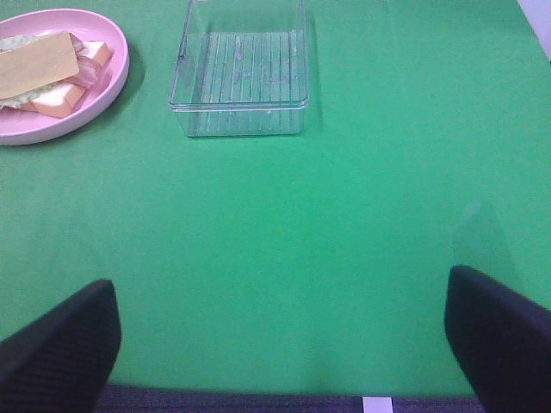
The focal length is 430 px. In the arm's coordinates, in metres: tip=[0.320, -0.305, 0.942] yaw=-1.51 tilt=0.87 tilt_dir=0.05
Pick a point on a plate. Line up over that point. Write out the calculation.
Plate: at (21, 128)
Spot straight below the gripper: (265, 379)
Offset right in the picture ≈ -0.251 m
Offset up in the picture ≈ 0.242 m
Picture right, in the arm's axes = (cos(yaw), sin(yaw)) = (cos(-1.51), sin(-1.51)) = (0.061, -0.998)
Picture up, in the arm's axes = (-sin(yaw), cos(yaw)) = (0.998, 0.061)
Move = offset right * picture right + offset up * picture up = -0.251 * (0.061, -0.998) + 0.242 * (0.998, 0.061) = (0.226, 0.265) m
New position = tip + move = (0.320, -0.305) + (0.226, 0.265) = (0.546, -0.040) m
Distance to move = sqrt(0.226^2 + 0.265^2) = 0.348 m
Already lined up (within 0.02 m)? 0.348 >= 0.02, so no
